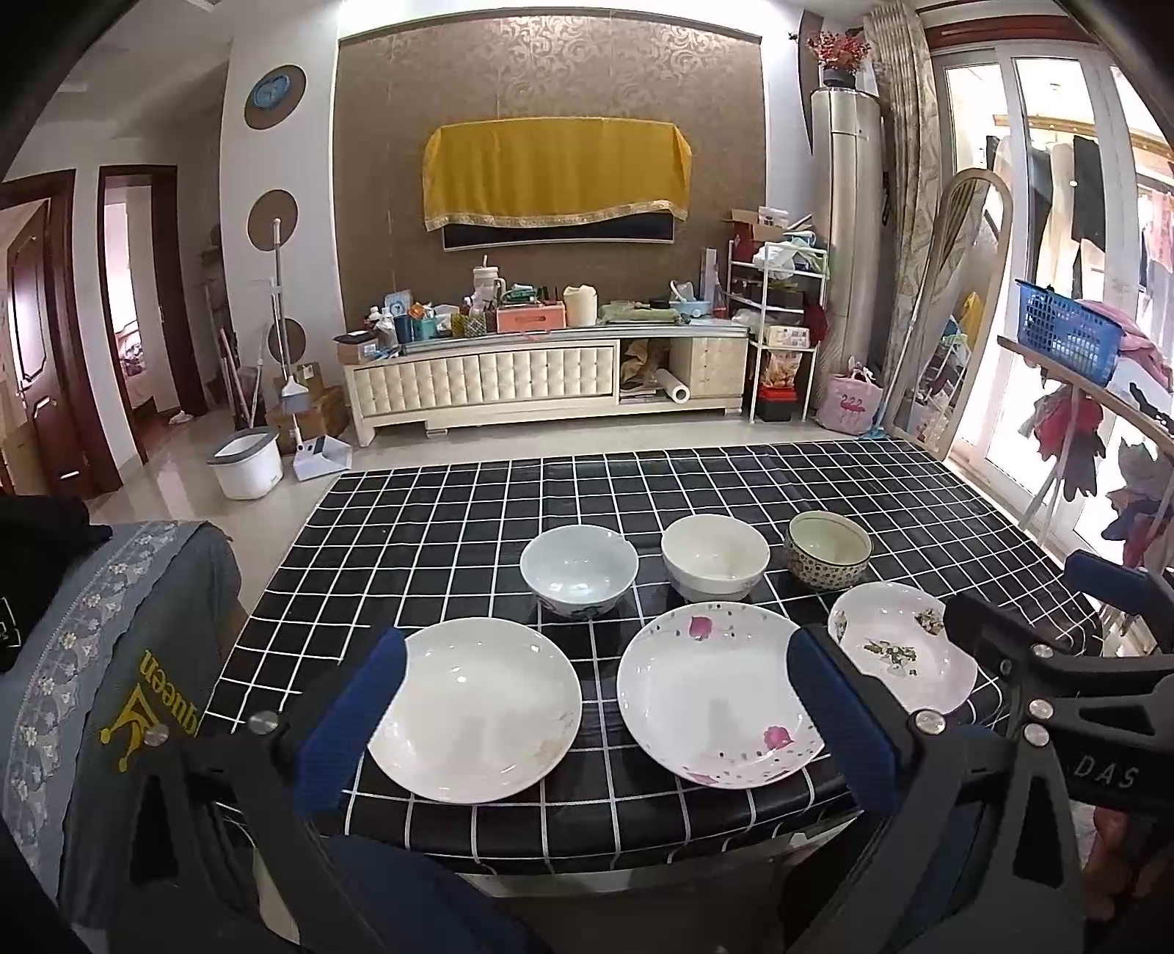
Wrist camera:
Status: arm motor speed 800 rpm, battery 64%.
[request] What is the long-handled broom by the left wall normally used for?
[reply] It is used for sweeping dirt off the floor.
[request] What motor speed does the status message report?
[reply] The reported arm motor speed is 800 rpm.
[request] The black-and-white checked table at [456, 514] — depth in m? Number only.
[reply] 0.583
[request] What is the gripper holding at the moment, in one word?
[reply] Nothing
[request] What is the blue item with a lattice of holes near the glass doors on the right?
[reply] A plastic laundry basket
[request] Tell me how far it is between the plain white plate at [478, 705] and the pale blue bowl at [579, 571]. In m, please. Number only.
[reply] 0.175
